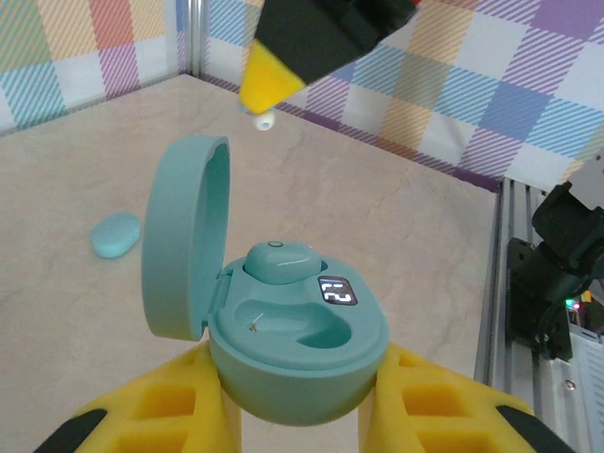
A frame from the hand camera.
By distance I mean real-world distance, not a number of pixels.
As the crow flies, the spot at (476, 286) to the spot at (141, 132) is fifty-seven centimetres.
The spot at (254, 262) has a depth from the camera of nine centimetres.
Measured point to point, the spot at (131, 306) and the spot at (308, 158) are thirty-nine centimetres apart.
Seen from the camera, the spot at (474, 336) lies at a depth of forty-two centimetres.
From the viewpoint of this photo, the spot at (476, 286) is forty-eight centimetres away.
The depth of the spot at (308, 158) is sixty-five centimetres.
